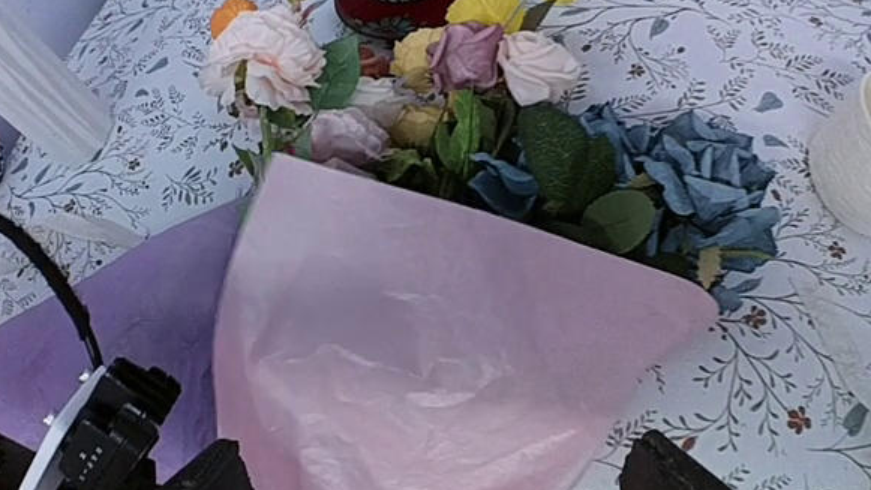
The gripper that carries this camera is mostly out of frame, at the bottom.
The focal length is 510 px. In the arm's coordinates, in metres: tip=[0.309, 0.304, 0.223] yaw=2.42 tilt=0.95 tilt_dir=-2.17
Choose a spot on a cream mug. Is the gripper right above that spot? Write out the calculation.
Cream mug: pixel (858, 150)
Where the gripper would land: (489, 462)
Offset right in the image: about 0.260 m
Offset up in the image: about 0.150 m
Image right, in the arm's axes = (cos(yaw), sin(yaw)) = (cos(2.42), sin(2.42)) = (-0.751, 0.661)
Image up, in the arm's axes = (-sin(yaw), cos(yaw)) = (-0.661, -0.751)
Move = offset right * image right + offset up * image up = 0.260 * (-0.751, 0.661) + 0.150 * (-0.661, -0.751) = (-0.294, 0.059) m
New position = tip + move = (0.309, 0.304) + (-0.294, 0.059) = (0.015, 0.363) m
Length of the move = sqrt((-0.294)^2 + 0.059^2) = 0.300 m
Lined up (within 0.02 m)? 0.300 >= 0.02, so no
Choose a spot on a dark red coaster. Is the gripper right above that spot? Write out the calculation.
Dark red coaster: pixel (369, 15)
Where the gripper would land: (489, 462)
Offset right in the image: about -0.089 m
Offset up in the image: about 0.373 m
Image right, in the arm's axes = (cos(yaw), sin(yaw)) = (cos(2.42), sin(2.42)) = (-0.751, 0.661)
Image up, in the arm's axes = (-sin(yaw), cos(yaw)) = (-0.661, -0.751)
Move = offset right * image right + offset up * image up = -0.089 * (-0.751, 0.661) + 0.373 * (-0.661, -0.751) = (-0.180, -0.339) m
New position = tip + move = (0.309, 0.304) + (-0.180, -0.339) = (0.129, -0.035) m
Length of the move = sqrt((-0.180)^2 + (-0.339)^2) = 0.384 m
Lined up (within 0.02 m)? 0.384 >= 0.02, so no
